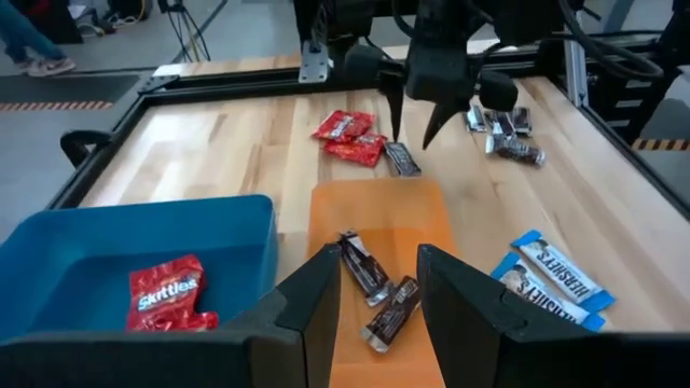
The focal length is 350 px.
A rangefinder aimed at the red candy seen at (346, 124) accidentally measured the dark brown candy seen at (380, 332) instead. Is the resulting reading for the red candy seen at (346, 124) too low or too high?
too low
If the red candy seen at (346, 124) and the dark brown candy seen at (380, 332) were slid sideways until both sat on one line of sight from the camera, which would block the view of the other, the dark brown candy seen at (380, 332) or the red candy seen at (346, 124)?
the dark brown candy
